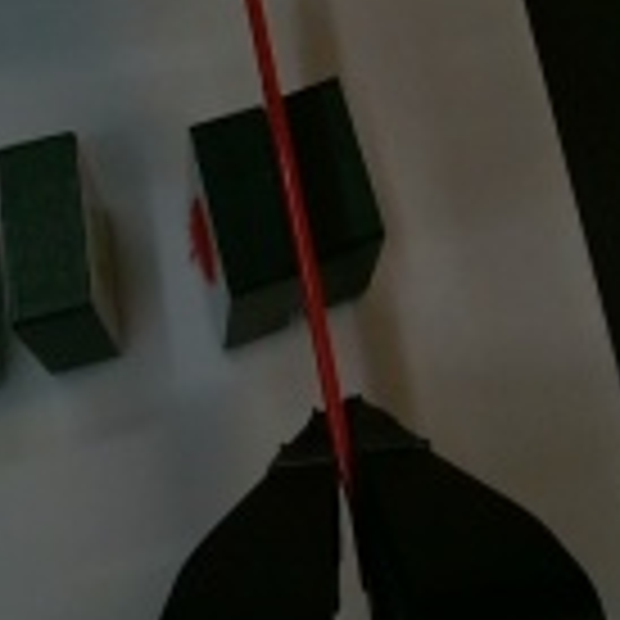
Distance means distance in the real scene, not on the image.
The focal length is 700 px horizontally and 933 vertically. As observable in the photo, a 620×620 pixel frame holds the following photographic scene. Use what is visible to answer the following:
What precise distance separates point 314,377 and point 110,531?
0.064 m

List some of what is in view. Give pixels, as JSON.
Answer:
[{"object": "knife", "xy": [273, 92]}]

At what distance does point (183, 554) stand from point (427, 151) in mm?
116

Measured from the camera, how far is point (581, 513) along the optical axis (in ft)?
0.641

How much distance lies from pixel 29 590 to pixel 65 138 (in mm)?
88

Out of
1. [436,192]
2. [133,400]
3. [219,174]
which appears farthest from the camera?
[436,192]

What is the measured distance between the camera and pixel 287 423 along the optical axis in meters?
0.197

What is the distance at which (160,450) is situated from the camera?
19.3 cm

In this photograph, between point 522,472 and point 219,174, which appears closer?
point 219,174

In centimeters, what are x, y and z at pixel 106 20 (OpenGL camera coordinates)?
(-6.4, 6.8, -22.2)

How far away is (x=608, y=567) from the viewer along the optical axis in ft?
0.631

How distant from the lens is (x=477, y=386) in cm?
20.2

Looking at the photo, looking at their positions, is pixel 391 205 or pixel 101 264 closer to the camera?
pixel 101 264

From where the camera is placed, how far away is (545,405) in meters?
0.202

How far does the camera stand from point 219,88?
21.9 cm

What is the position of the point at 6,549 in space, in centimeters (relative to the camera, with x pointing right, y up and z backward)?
(-8.0, -4.8, -18.4)

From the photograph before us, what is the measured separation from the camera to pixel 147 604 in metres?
0.183

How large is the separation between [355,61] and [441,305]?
66 mm
